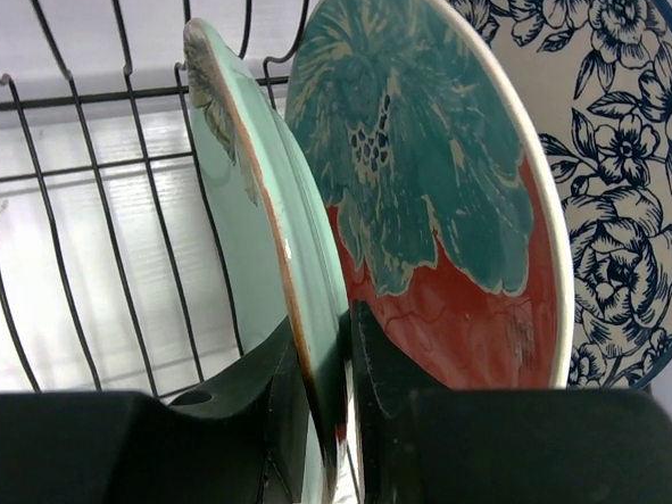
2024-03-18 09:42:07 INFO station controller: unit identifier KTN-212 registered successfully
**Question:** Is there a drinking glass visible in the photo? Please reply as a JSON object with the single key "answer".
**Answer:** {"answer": "no"}

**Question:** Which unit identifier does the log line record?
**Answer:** KTN-212

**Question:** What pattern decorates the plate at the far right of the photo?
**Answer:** It bears a dark blue pattern of flowers and leaves on a white background.

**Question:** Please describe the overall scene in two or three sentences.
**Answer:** Several decorated plates stand on edge in a dark wire rack set against a white surface. The dark jaws of a gripper reach in from the bottom of the view and close around the edge of a pale green plate.

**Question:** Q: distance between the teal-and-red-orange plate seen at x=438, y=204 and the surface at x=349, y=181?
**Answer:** 8cm

